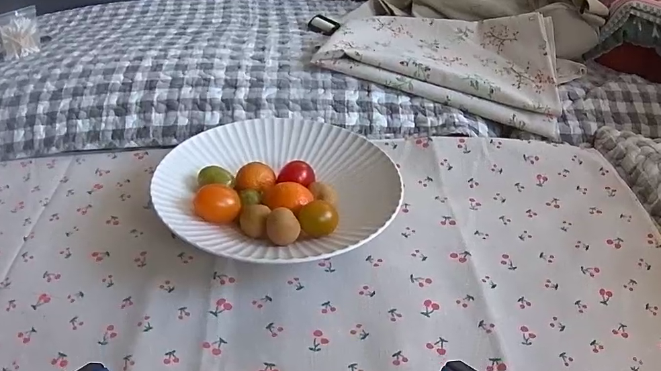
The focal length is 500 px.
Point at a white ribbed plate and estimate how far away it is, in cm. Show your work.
Pixel: (367, 180)
Opposite edges: (150, 187), (402, 193)
Span in the image = √((402 − 150)² + (193 − 187)²) = 252 px
Real span ≈ 21.3 cm
Distance = focal length × real span ÷ span in the image = 500 × 21.3 ÷ 252 = 42.3 cm
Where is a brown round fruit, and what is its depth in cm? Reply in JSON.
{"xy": [281, 223], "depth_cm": 37.8}
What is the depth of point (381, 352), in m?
0.332
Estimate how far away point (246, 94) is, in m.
0.552
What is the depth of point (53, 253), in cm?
42.6
